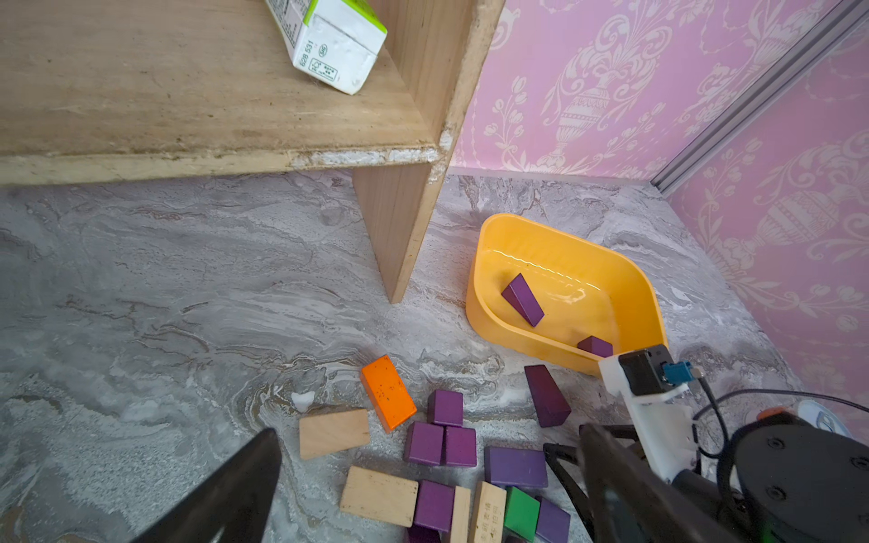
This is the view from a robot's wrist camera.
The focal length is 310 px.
Estimate depth: the purple brick at (517, 292).
A: 8.8 cm
B: 18.8 cm
C: 40.1 cm
=> C
Estimate depth: the yellow bin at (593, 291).
A: 16.6 cm
B: 10.0 cm
C: 46.0 cm
D: 27.6 cm
=> C
Estimate depth: the orange block.
A: 19.6 cm
B: 13.0 cm
C: 29.5 cm
D: 8.7 cm
=> C
Estimate depth: the purple bar at (514, 466).
A: 29.8 cm
B: 15.0 cm
=> A
Horizontal alignment with the yellow bin requires moving which way, left or right?
A: right
B: left
=> A
